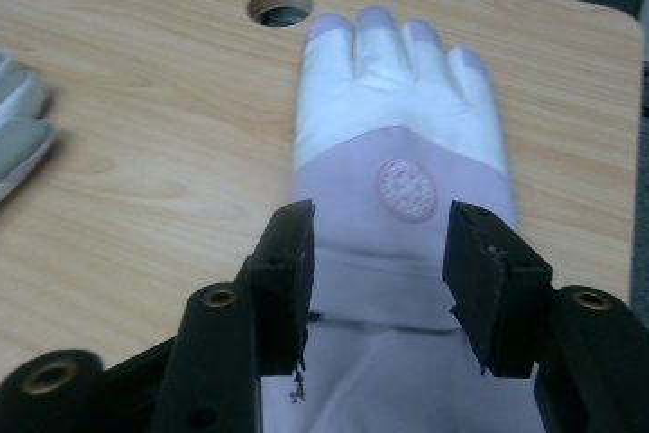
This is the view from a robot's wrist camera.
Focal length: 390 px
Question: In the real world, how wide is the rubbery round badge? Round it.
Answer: roughly 0.03 metres

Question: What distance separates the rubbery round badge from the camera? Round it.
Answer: roughly 0.18 metres

